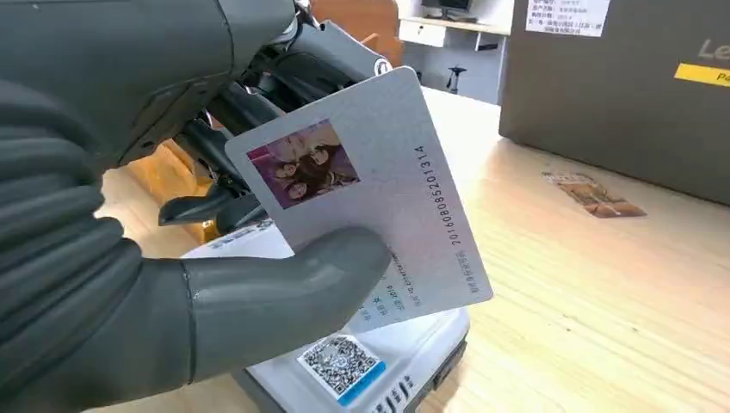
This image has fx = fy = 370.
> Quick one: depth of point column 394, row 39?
0.248 metres
